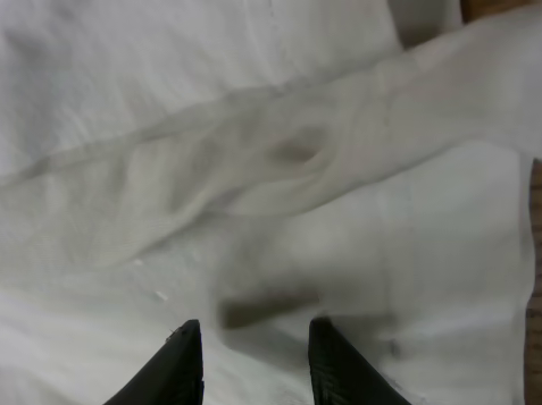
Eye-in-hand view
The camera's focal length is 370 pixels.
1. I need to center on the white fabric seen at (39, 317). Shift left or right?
left
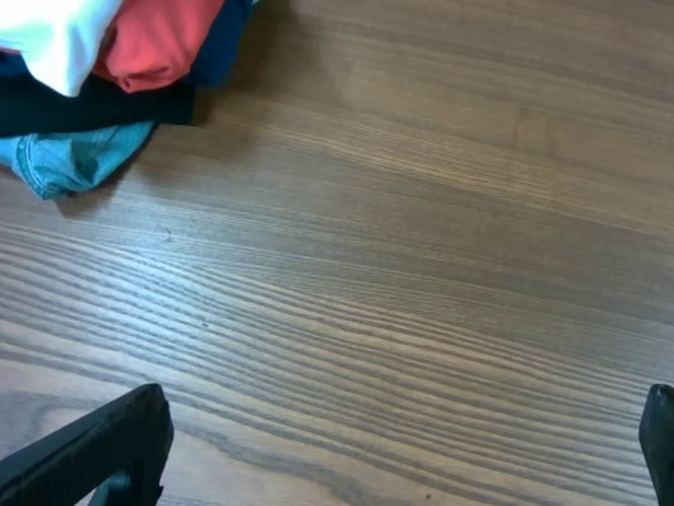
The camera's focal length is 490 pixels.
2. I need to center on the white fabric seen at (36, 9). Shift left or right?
left
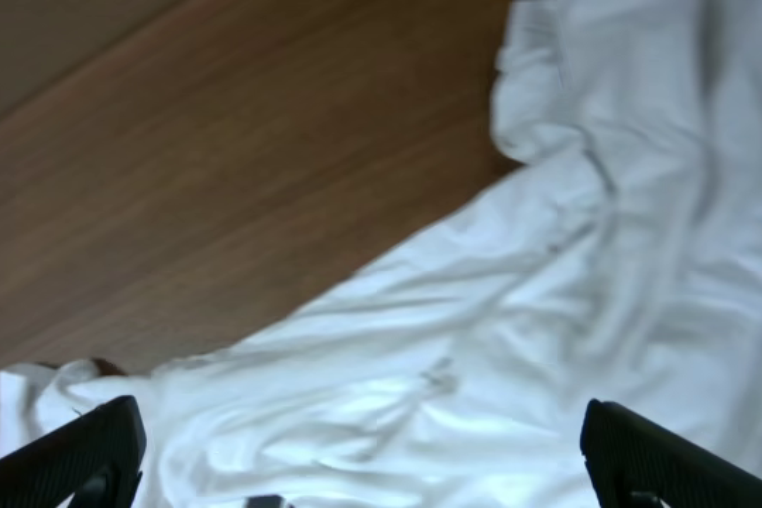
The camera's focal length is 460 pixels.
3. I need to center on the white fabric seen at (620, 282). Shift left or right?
right
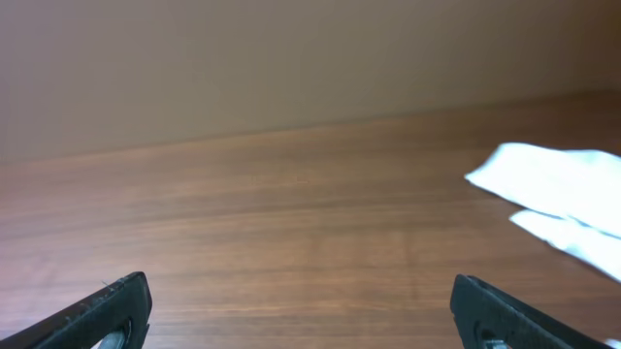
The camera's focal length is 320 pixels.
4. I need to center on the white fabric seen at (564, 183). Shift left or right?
right
